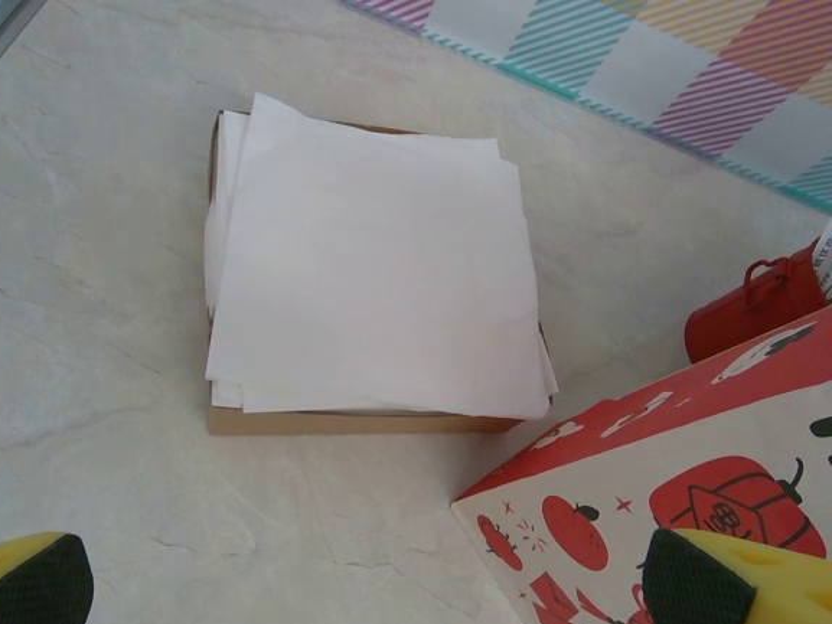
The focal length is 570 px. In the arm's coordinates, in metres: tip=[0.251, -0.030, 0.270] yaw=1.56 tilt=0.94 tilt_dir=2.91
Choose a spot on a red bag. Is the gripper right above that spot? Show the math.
Red bag: pixel (785, 291)
Where the gripper would land: (233, 603)
Offset right in the image: about 0.353 m
Offset up in the image: about 0.198 m
Image right, in the arm's axes = (cos(yaw), sin(yaw)) = (cos(1.56), sin(1.56)) = (0.011, 1.000)
Image up, in the arm's axes = (-sin(yaw), cos(yaw)) = (-1.000, 0.011)
Move = offset right * image right + offset up * image up = 0.353 * (0.011, 1.000) + 0.198 * (-1.000, 0.011) = (-0.194, 0.355) m
Goal = tip + move = (0.251, -0.030) + (-0.194, 0.355) = (0.057, 0.325) m
Distance to move = sqrt((-0.194)^2 + 0.355^2) = 0.405 m
Lined up (within 0.02 m)? 0.405 >= 0.02, so no
